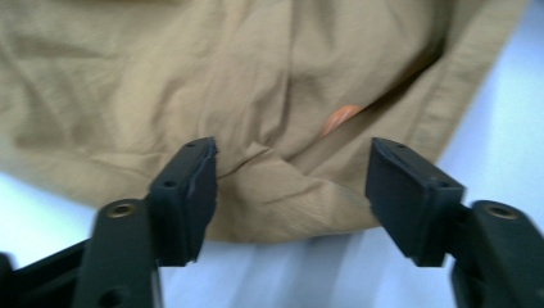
What is the depth value of the surface at 86,22, in centimeters? Just the number.
=> 13.3
The surface at 248,199 is how far from the camera, in centimeters? Just the number.
=> 10.8
Depth to the surface at 375,247, please. In centimeters, please. Just the number.
=> 10.8
Is the surface at 189,17 nearer than 7cm to the camera or not? Reply YES or NO.
=> NO
the camera and the surface at 23,57 more than 6cm apart? Reply YES or NO.
=> YES
